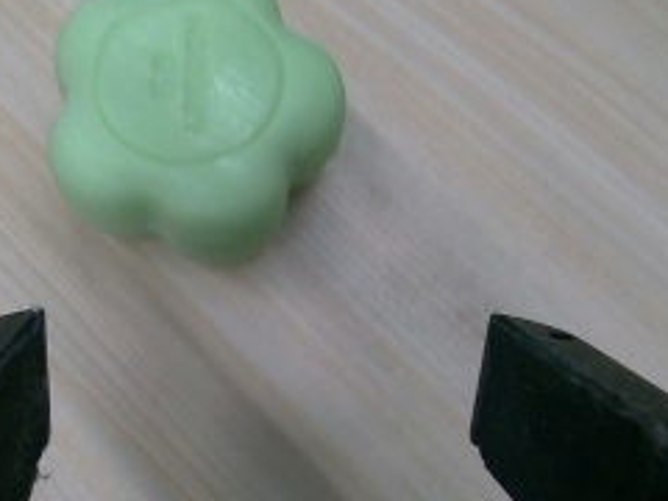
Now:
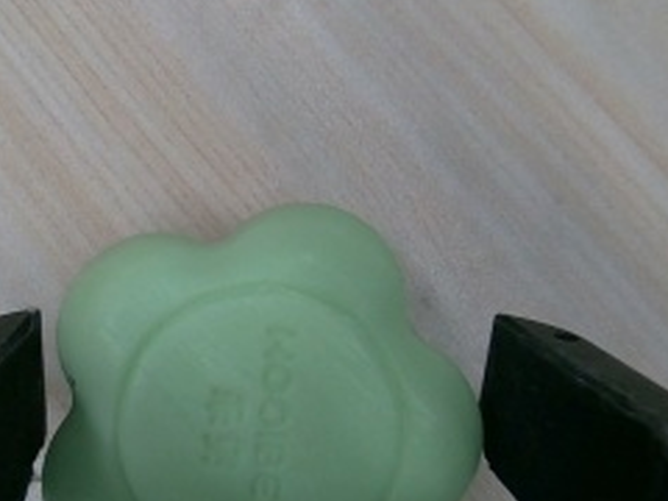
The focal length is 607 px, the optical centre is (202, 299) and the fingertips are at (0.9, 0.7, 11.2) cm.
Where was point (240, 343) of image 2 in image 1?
[169, 29]
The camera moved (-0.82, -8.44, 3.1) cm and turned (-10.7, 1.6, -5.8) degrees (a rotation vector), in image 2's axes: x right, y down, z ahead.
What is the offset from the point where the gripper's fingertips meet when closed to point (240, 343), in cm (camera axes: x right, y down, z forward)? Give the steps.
Match in image 1: (169, 29)
Lens distortion: small
Corrected for the turn = (169, 29) rotated by (10.7, -1.6, 5.8) degrees = (184, -125)
Shift in y = -125 − 343 = -468 px
Pixels from centre = -125 − 299 = -424 px
Depth = (focal length × move down − pixels from centre × move ahead) ÷ shift = (607 × (-8.44) − (-424) × 3.1) ÷ (-468) = (-5123.08 − (-1314.4)) ÷ (-468) = -3808.68 ÷ (-468) = 8.1 cm
Right of the camera = (x − centre x) × depth ÷ focal length = (240 − 202) × 8.1 ÷ 607 = 0.5 cm
Down from the camera = (y − centre y) × depth ÷ focal length = (343 − 299) × 8.1 ÷ 607 = 0.6 cm
From the fingertips = (right, down, depth) − fingertips = (0.5, 0.6, 8.1) − (0.9, 0.7, 11.2) = (-0.4, -0.1, -3.1) cm
Between the fingers? maybe
